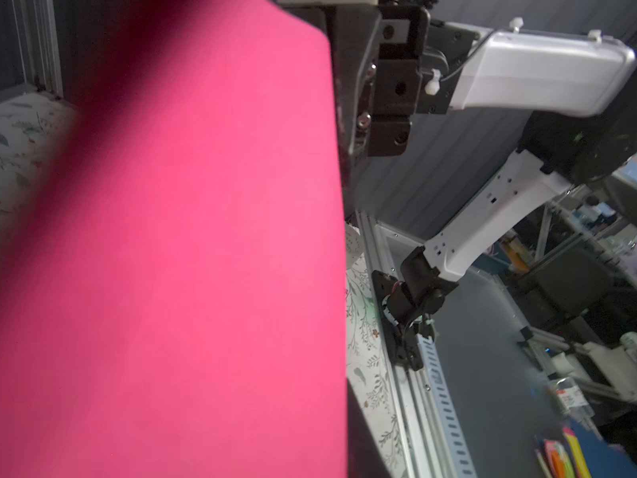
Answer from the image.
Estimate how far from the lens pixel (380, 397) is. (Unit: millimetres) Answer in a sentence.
I'd estimate 410 mm.
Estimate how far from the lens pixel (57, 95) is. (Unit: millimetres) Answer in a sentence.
I'd estimate 557 mm.
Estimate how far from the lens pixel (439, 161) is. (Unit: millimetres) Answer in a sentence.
I'd estimate 679 mm.
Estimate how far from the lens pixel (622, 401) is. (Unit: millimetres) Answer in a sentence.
I'd estimate 707 mm.
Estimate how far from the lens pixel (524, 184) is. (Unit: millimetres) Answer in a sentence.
I'd estimate 350 mm.
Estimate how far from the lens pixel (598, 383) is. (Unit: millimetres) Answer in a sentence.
I'd estimate 699 mm.
